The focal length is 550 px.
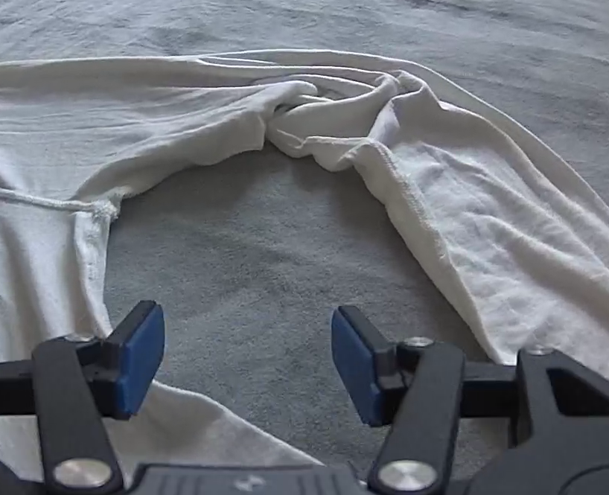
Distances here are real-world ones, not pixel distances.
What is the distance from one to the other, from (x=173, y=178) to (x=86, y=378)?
7.58 inches

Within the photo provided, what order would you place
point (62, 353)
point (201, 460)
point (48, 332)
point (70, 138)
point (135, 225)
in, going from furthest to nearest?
point (70, 138) > point (135, 225) > point (48, 332) > point (201, 460) > point (62, 353)

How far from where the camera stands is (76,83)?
1.080 feet

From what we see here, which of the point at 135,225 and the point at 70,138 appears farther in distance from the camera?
the point at 70,138

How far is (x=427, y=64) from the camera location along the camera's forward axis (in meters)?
0.344

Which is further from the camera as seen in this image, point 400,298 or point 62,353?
point 400,298

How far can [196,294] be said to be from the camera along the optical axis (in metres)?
0.220

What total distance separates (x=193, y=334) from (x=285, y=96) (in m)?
0.138

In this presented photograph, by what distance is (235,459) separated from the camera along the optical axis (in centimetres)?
17.0

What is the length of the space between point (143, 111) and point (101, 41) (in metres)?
0.118

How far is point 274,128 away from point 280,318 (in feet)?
0.358

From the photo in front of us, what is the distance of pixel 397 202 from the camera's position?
237 mm

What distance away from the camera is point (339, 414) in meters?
0.182

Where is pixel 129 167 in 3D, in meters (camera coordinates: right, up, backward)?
(-0.084, 0.038, -0.256)

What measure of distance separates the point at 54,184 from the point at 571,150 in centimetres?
28.0

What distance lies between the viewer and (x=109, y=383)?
8.6 cm

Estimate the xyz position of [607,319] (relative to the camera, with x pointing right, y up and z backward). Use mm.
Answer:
(126, -33, -204)

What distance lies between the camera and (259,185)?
261mm

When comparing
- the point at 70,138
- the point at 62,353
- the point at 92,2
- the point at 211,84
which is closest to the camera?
the point at 62,353

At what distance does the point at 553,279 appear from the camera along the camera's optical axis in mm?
220

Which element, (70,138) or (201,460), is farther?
(70,138)

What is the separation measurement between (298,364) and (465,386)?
11.0 centimetres

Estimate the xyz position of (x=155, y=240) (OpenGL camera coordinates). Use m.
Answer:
(-0.065, 0.002, -0.239)
